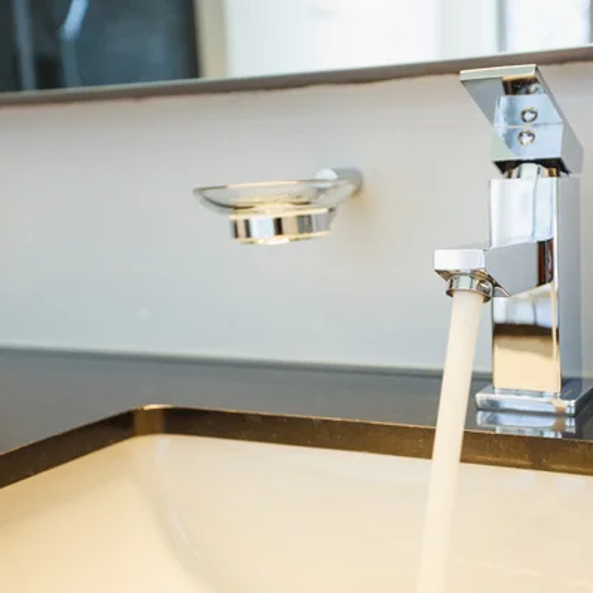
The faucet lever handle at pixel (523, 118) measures 4.4 centimetres across.
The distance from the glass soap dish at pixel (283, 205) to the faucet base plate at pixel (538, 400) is 19.8 centimetres.
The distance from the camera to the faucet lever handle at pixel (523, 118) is 69.6 centimetres.
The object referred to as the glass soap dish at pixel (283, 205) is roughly 9.7 centimetres long.
